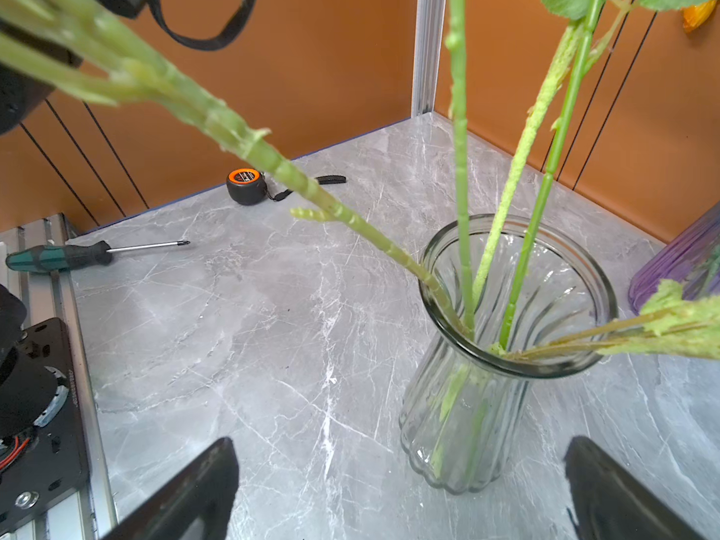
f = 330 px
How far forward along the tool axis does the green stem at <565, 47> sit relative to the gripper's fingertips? 11.7 centimetres
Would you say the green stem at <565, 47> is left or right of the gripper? right
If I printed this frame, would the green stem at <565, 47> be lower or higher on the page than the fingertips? higher
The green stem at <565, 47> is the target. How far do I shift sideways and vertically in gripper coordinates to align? right: 7.9 centimetres and up: 10.2 centimetres
